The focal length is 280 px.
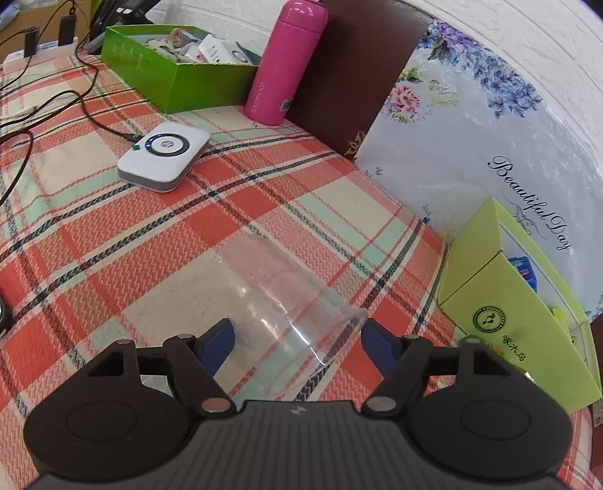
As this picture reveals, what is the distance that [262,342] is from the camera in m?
0.17

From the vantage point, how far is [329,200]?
288 mm

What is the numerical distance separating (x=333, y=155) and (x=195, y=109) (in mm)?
200

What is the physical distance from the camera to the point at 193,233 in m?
0.20

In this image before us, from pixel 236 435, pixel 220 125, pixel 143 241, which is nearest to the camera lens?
pixel 236 435

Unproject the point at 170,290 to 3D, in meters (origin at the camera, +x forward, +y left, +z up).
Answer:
(0.162, 0.080, -0.022)

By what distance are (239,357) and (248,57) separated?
1.463 feet

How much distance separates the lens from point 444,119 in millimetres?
285

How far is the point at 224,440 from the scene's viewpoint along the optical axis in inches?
1.86

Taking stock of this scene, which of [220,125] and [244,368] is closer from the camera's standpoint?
[244,368]

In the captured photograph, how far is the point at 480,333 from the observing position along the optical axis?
0.23 metres

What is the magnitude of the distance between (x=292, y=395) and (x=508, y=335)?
0.22 meters

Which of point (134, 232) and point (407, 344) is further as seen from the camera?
point (134, 232)

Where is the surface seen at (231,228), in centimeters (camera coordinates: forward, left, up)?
(21.2, 5.1, 2.0)

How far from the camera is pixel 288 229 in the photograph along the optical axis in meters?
0.24

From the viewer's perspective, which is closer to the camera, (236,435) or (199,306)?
(236,435)

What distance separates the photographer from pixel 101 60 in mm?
328

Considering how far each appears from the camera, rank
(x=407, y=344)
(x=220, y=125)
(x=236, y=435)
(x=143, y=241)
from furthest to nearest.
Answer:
(x=220, y=125) > (x=143, y=241) > (x=407, y=344) > (x=236, y=435)

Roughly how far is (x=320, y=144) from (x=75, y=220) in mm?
326

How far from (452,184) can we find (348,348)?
268 mm

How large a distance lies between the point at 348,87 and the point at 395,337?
1.147ft

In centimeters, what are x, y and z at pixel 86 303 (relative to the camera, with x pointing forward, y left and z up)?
(13.1, 12.5, -2.9)

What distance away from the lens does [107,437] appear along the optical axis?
0.134 feet
